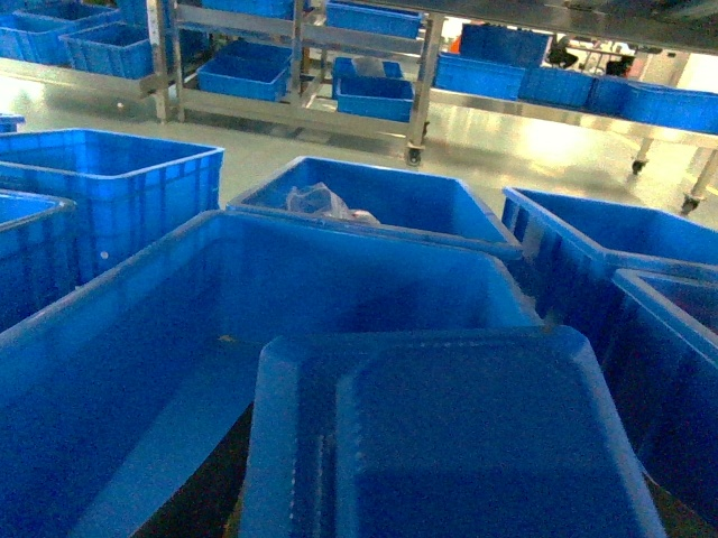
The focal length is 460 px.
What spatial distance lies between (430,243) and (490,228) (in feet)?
0.535

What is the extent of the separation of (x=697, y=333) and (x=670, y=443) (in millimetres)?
105

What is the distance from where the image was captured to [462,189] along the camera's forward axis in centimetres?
87.2

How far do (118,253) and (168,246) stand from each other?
0.279 meters

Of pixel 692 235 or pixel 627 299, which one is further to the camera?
pixel 692 235

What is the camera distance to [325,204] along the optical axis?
73.2 centimetres

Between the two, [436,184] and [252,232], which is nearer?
[252,232]

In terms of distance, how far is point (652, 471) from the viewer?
1.352 ft

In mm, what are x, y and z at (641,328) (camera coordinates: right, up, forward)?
(273, -51, 451)

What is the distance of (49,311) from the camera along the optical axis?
0.857ft

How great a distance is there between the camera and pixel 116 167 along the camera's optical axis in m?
0.963

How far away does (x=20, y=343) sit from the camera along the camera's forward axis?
0.232 metres

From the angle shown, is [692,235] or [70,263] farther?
[692,235]

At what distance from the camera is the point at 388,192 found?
0.957 meters

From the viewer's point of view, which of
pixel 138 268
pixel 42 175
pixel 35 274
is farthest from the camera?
pixel 42 175

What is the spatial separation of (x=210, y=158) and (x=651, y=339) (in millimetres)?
794

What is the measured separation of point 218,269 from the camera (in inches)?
19.96

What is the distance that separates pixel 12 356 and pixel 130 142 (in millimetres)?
857

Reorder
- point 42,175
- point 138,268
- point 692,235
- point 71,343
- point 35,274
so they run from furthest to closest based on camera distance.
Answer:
point 692,235, point 42,175, point 35,274, point 138,268, point 71,343

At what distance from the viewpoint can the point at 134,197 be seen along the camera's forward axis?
2.040 ft

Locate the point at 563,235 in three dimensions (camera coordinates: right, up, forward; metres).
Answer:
(0.271, 0.059, 0.629)

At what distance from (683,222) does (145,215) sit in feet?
3.154

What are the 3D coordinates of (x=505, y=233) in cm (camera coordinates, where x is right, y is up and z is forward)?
(17.4, 5.7, 57.9)
